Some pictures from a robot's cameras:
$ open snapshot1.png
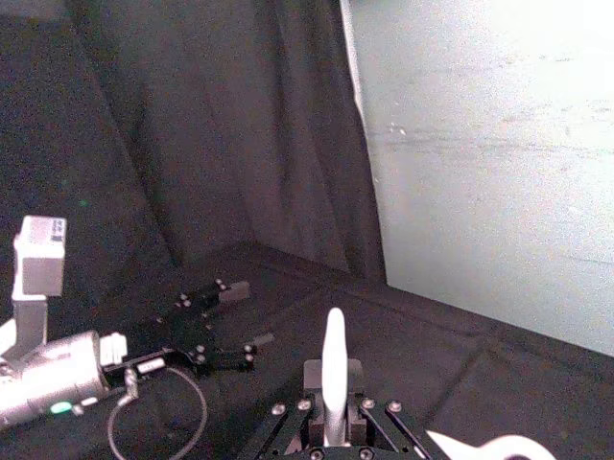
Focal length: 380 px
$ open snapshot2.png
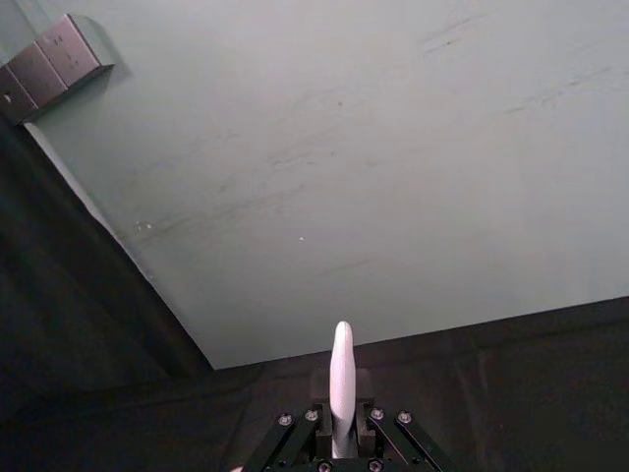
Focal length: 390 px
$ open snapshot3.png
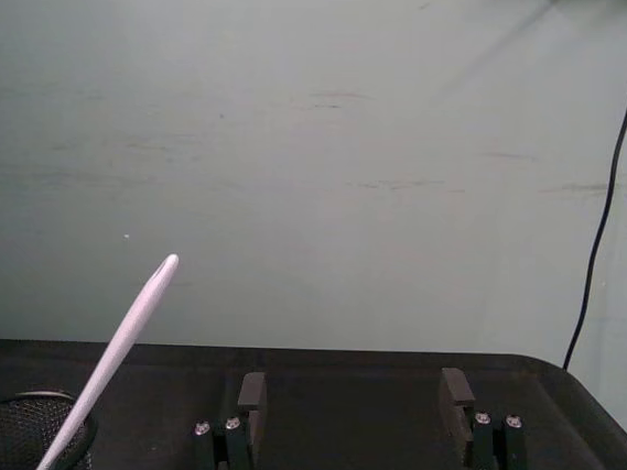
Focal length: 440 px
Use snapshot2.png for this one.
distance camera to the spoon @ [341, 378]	14.3 centimeters
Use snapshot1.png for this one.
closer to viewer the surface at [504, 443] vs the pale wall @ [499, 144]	the surface at [504, 443]
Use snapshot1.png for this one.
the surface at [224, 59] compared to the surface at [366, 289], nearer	the surface at [366, 289]
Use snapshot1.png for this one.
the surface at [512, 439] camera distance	25.1 centimeters
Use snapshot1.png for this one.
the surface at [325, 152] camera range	88.0 centimeters
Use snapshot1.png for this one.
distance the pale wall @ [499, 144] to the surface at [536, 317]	35.7 centimeters
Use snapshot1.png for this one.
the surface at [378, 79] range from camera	80.7 centimeters
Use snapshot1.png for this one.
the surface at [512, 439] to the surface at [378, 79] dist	72.6 centimeters
